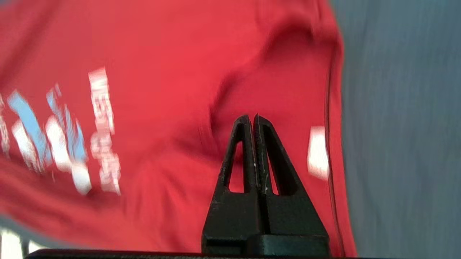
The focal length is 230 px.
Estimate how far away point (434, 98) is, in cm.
16.1
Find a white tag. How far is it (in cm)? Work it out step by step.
Location: (318, 153)
Edge pixels: (314, 126), (319, 178)
Apparent size = √((319 - 314)² + (178 - 126)²) = 52 px
Actual size ≈ 4.2 cm
Distance = focal length × actual size / apparent size = 230 × 4.2 / 52 = 18.6 cm
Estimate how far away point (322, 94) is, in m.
0.181
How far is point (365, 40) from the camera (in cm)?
17.4
